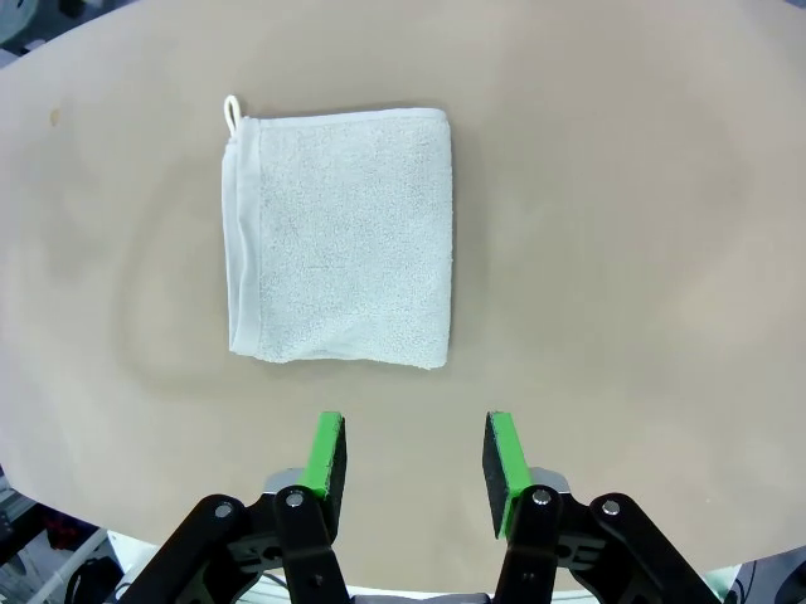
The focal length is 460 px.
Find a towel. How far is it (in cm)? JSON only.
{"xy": [340, 233], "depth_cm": 33.7}
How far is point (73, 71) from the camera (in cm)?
33.5
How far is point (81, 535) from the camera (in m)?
1.469
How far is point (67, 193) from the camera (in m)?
0.364
